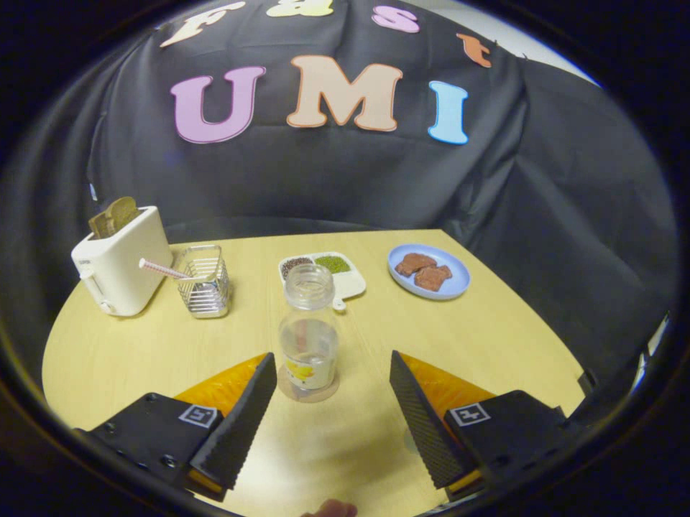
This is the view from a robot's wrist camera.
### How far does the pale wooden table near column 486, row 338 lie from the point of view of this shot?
The pale wooden table near column 486, row 338 has a depth from the camera of 14.1in.

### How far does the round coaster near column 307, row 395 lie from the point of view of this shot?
The round coaster near column 307, row 395 has a depth from the camera of 10.0in.

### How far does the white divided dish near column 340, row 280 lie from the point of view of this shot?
The white divided dish near column 340, row 280 has a depth from the camera of 17.5in.

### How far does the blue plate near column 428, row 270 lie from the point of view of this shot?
The blue plate near column 428, row 270 has a depth from the camera of 19.9in.

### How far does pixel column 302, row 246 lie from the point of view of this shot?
Pixel column 302, row 246 has a depth from the camera of 22.0in.

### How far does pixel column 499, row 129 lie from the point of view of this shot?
Pixel column 499, row 129 has a depth from the camera of 27.4in.

